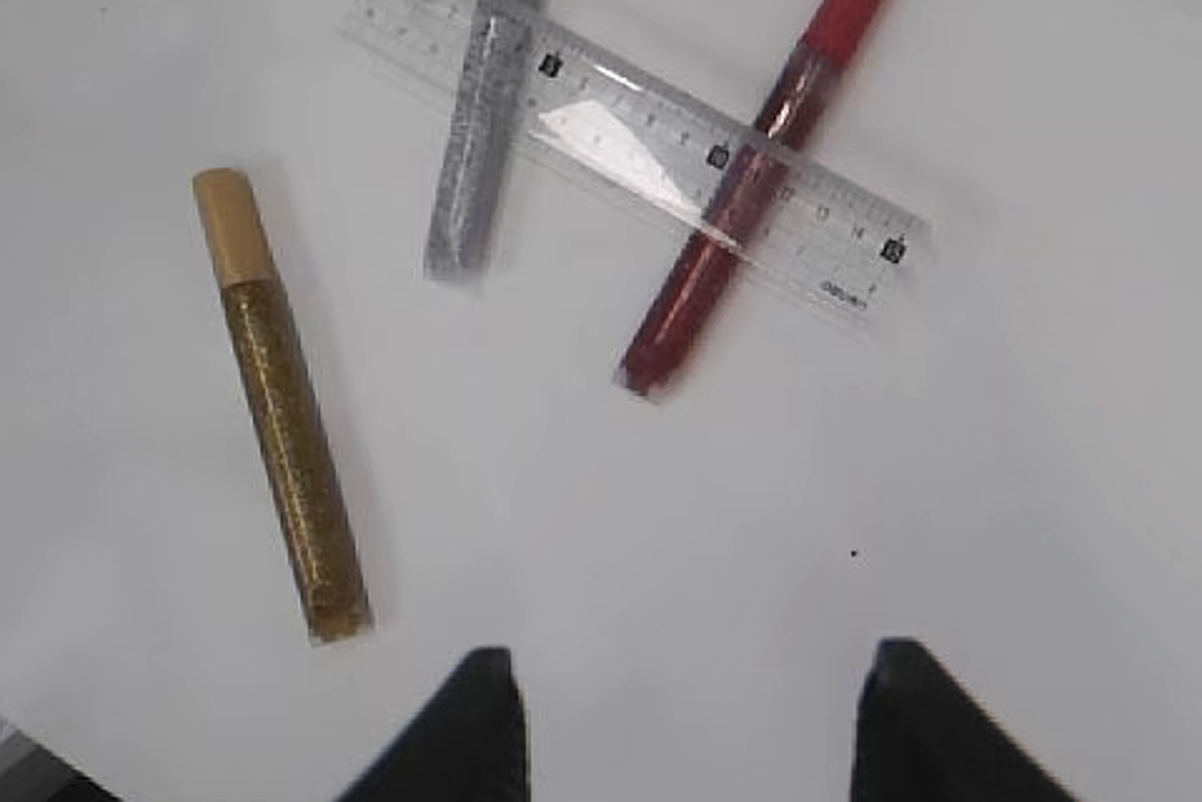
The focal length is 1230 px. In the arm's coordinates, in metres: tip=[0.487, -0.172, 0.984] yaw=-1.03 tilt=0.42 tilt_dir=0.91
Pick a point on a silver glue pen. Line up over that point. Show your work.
Silver glue pen: at (484, 119)
Where the gripper would land: (792, 492)
Offset right in the image ≈ -0.079 m
Offset up in the image ≈ 0.098 m
Image right, in the arm's axes = (cos(yaw), sin(yaw)) = (cos(-1.03), sin(-1.03)) = (0.515, -0.857)
Image up, in the arm's axes = (-sin(yaw), cos(yaw)) = (0.857, 0.515)
Move = offset right × image right + offset up × image up = -0.079 × (0.515, -0.857) + 0.098 × (0.857, 0.515) = (0.043, 0.118) m
New position = tip + move = (0.487, -0.172) + (0.043, 0.118) = (0.530, -0.054) m
Distance to move = √(0.043² + 0.118²) = 0.126 m
Already lined up (within 0.02 m)? 0.126 ≥ 0.02, so no
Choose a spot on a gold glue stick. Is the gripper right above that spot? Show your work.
Gold glue stick: at (296, 454)
Where the gripper would land: (792, 492)
Offset right in the image ≈ -0.130 m
Offset up in the image ≈ 0.011 m
Image right, in the arm's axes = (cos(yaw), sin(yaw)) = (cos(-1.03), sin(-1.03)) = (0.515, -0.857)
Image up, in the arm's axes = (-sin(yaw), cos(yaw)) = (0.857, 0.515)
Move = offset right × image right + offset up × image up = -0.130 × (0.515, -0.857) + 0.011 × (0.857, 0.515) = (-0.058, 0.117) m
New position = tip + move = (0.487, -0.172) + (-0.058, 0.117) = (0.429, -0.055) m
Distance to move = √((-0.058)² + 0.117²) = 0.131 m
Lined up (within 0.02 m)? 0.131 ≥ 0.02, so no
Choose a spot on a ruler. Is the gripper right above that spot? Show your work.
Ruler: at (607, 124)
Where the gripper would land: (792, 492)
Offset right in the image ≈ -0.046 m
Offset up in the image ≈ 0.096 m
Image right, in the arm's axes = (cos(yaw), sin(yaw)) = (cos(-1.03), sin(-1.03)) = (0.515, -0.857)
Image up, in the arm's axes = (-sin(yaw), cos(yaw)) = (0.857, 0.515)
Move = offset right × image right + offset up × image up = -0.046 × (0.515, -0.857) + 0.096 × (0.857, 0.515) = (0.059, 0.089) m
New position = tip + move = (0.487, -0.172) + (0.059, 0.089) = (0.546, -0.083) m
Distance to move = √(0.059² + 0.089²) = 0.107 m
Lined up (within 0.02 m)? 0.107 ≥ 0.02, so no
